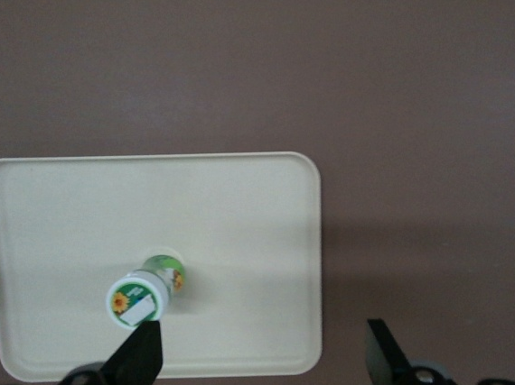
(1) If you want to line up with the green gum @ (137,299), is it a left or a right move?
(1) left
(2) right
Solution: (1)
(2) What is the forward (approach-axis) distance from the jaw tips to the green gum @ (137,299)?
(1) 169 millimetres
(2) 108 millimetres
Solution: (1)
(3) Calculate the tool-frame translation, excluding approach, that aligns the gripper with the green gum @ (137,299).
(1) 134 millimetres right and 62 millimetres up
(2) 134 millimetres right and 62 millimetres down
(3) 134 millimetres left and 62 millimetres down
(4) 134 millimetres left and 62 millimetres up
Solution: (3)
